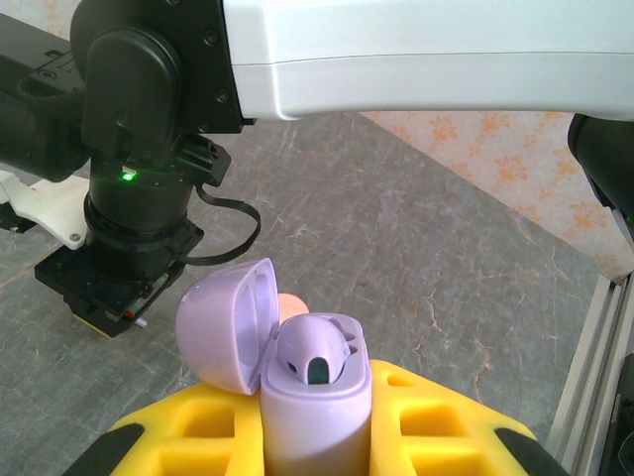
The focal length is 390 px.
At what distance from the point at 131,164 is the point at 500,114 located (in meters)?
0.649

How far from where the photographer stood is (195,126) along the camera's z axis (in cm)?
17.1

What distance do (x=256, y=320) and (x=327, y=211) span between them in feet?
1.471

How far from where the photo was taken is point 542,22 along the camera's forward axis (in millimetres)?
141

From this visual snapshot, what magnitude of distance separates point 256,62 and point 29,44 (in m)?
0.121

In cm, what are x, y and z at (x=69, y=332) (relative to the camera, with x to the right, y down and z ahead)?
(-20.3, 7.8, 32.3)

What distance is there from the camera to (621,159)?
0.624ft

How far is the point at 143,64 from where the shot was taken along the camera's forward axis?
5.64 inches

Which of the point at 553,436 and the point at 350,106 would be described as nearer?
the point at 350,106

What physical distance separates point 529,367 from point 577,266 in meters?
0.250

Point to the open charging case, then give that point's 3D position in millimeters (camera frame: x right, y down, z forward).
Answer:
(315, 387), at (1, 24, 64)

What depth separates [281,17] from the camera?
14.3 cm

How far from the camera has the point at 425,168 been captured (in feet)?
2.231

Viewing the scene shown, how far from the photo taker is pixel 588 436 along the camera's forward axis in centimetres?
38.7

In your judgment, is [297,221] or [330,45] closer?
[330,45]

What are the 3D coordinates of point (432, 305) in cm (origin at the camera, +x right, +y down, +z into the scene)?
(13.9, 7.7, 45.0)

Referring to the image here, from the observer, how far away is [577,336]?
47.3 centimetres

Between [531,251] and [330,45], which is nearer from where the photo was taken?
[330,45]
